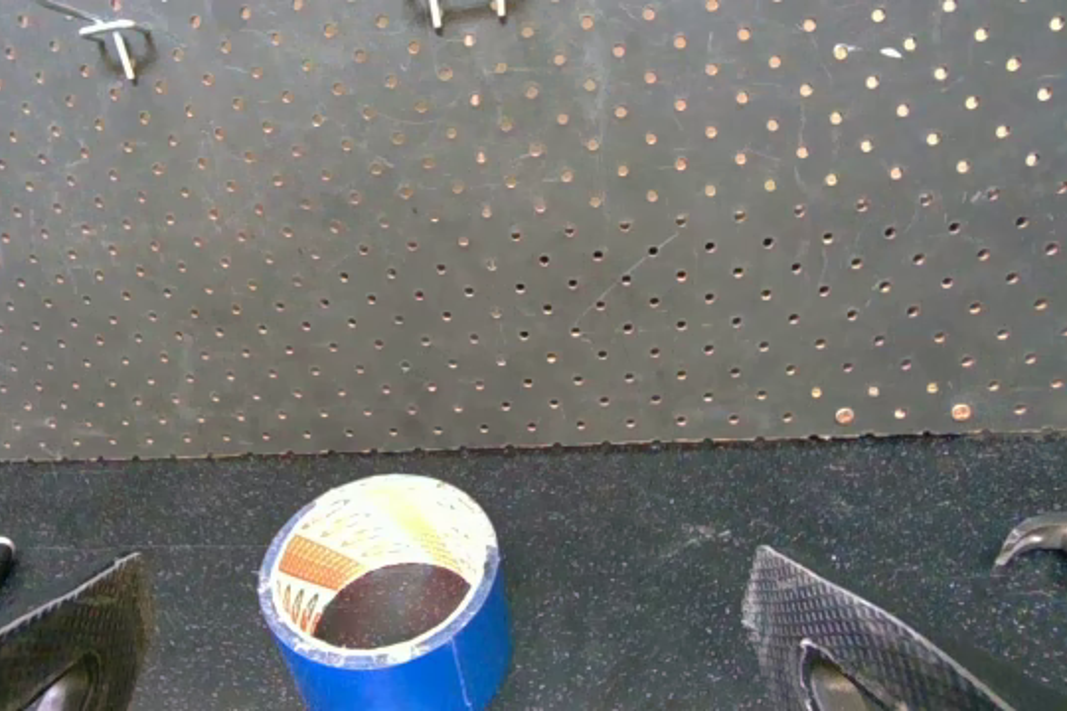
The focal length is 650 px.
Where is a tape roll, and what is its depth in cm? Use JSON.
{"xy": [394, 524], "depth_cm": 28.8}
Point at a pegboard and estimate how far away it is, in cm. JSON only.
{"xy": [581, 224], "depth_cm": 30.1}
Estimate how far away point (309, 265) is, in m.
0.34
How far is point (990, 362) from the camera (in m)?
0.30
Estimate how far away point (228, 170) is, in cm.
32.3
